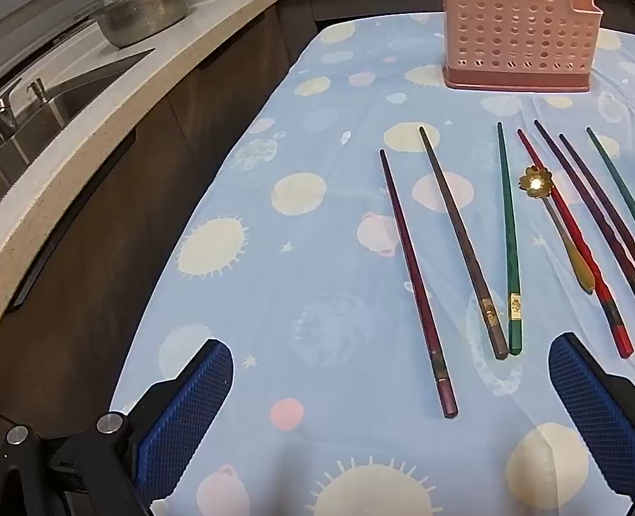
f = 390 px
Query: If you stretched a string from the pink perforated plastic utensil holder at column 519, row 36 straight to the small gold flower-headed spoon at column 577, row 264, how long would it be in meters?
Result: 0.268
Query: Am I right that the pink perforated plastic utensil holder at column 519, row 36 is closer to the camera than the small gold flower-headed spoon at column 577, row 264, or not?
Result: No
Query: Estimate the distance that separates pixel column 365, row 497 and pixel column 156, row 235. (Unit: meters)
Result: 0.507
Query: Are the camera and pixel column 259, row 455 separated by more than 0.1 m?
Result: Yes
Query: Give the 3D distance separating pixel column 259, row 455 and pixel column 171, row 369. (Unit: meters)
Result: 0.089
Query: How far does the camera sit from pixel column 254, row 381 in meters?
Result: 0.231
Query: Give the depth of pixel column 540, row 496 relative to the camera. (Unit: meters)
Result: 0.145
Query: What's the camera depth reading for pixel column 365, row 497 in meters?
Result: 0.172
